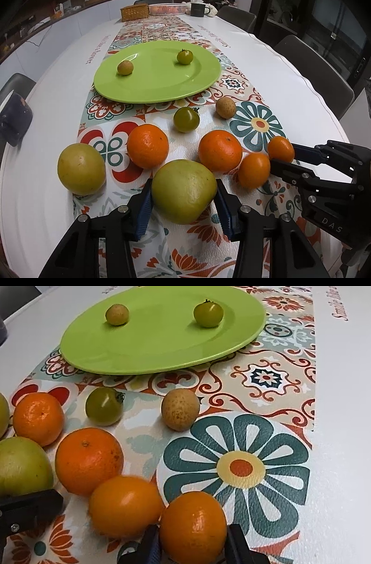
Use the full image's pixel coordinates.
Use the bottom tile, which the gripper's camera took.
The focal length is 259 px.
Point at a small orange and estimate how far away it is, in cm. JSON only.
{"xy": [192, 528], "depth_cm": 10.4}
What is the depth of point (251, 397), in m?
0.187
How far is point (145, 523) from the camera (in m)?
0.114
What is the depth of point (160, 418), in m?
0.181
